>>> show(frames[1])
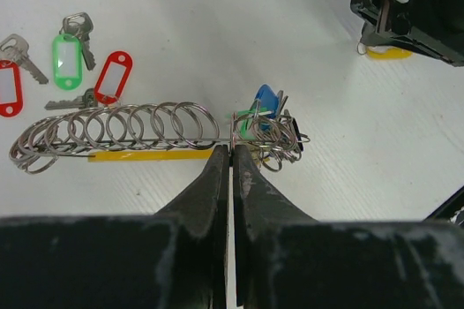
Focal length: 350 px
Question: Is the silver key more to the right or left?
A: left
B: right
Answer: A: left

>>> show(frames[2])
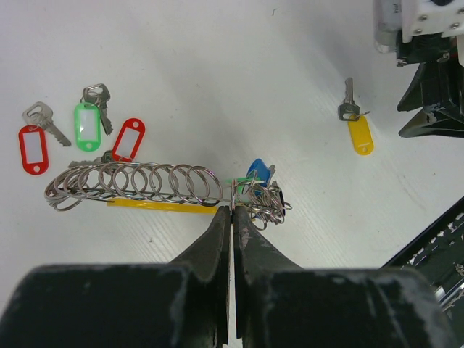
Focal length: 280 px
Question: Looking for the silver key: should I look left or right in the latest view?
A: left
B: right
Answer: B: right

